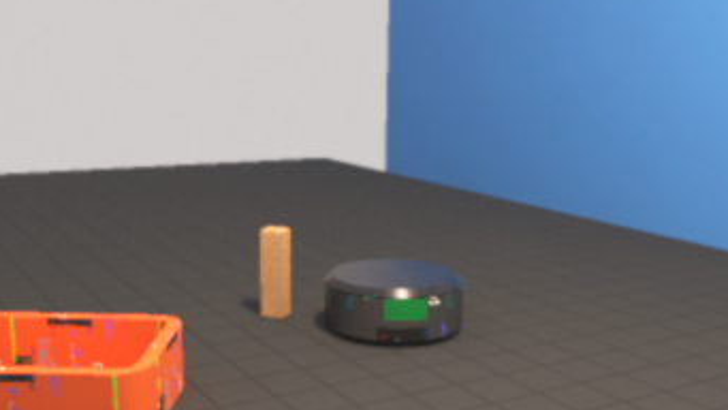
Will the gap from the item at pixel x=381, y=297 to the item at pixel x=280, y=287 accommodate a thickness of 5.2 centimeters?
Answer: No
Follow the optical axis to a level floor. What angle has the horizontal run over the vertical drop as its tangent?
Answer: 80 degrees
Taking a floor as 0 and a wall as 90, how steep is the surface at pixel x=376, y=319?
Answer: 90 degrees
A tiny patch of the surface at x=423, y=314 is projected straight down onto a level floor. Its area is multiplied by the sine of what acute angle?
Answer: 0 degrees
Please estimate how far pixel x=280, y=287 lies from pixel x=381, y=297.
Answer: 8.4 centimeters
